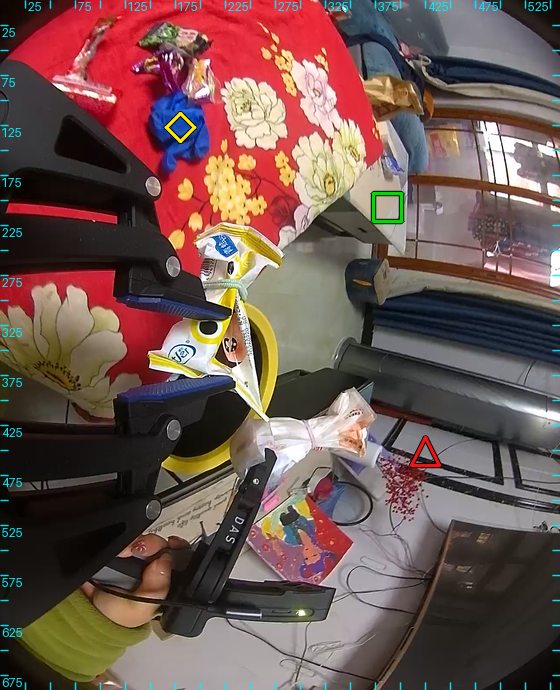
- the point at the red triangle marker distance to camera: 51.8 inches
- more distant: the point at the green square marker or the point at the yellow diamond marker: the point at the green square marker
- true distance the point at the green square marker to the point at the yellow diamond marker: 43.7 inches
